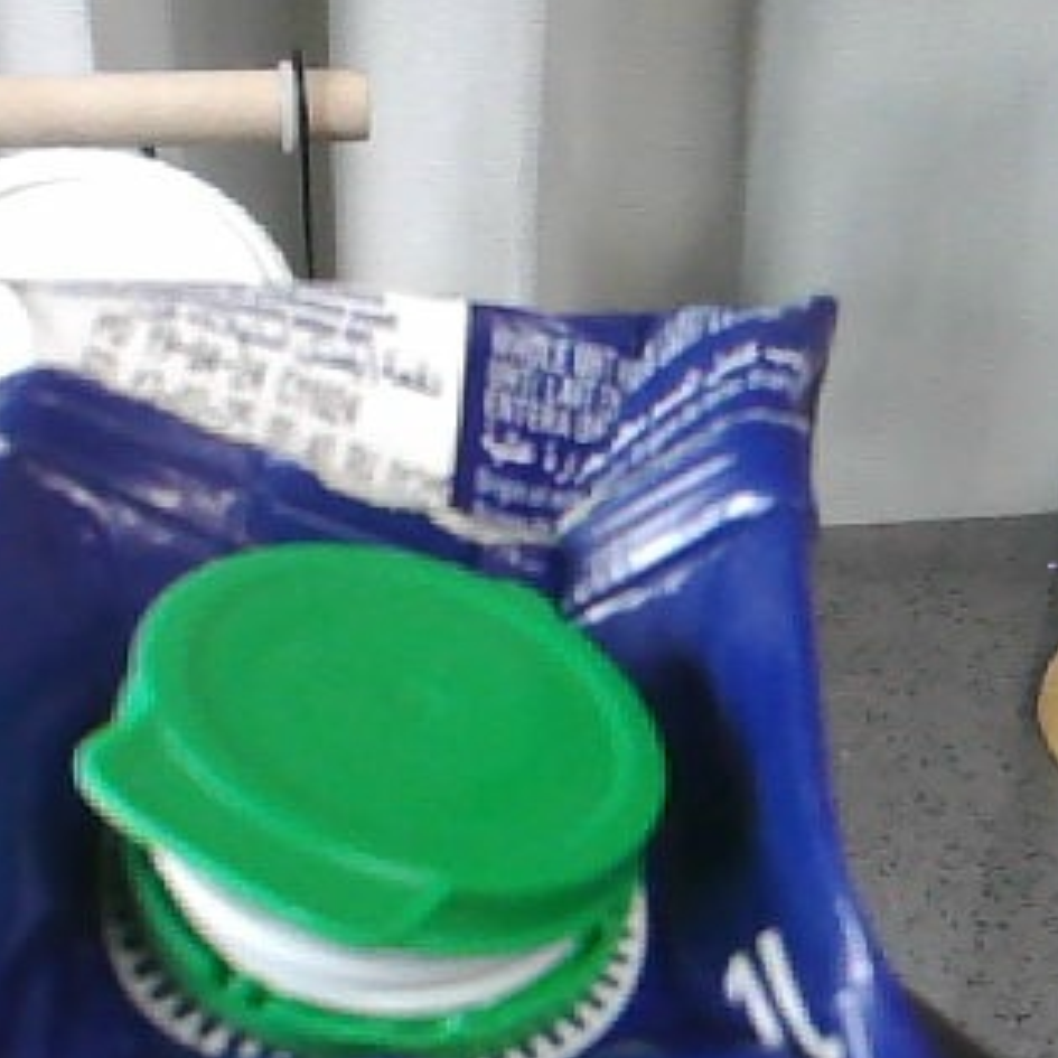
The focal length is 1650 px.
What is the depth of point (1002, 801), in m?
0.42
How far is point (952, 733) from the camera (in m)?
0.45
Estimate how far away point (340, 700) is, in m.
0.08
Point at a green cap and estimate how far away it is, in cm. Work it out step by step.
Location: (371, 733)
Opposite edges: (142, 623), (635, 869)
Span in the image = √((635 - 142)² + (869 - 623)²) = 551 px
Actual span ≈ 2.7 cm
Distance = focal length × actual span / span in the image = 1650 × 2.7 / 551 = 8.1 cm
